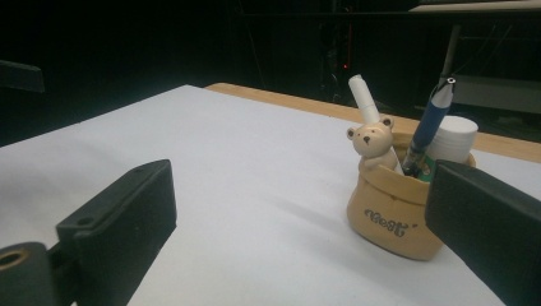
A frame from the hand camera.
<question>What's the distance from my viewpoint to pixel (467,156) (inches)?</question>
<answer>7.3 in</answer>
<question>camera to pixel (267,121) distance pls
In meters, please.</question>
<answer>0.460 m</answer>
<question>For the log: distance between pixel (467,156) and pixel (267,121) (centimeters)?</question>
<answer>31.2 cm</answer>
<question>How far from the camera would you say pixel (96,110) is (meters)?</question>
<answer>0.994 m</answer>
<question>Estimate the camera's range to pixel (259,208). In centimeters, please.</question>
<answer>28.2 cm</answer>
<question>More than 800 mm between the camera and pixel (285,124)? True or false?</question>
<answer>false</answer>
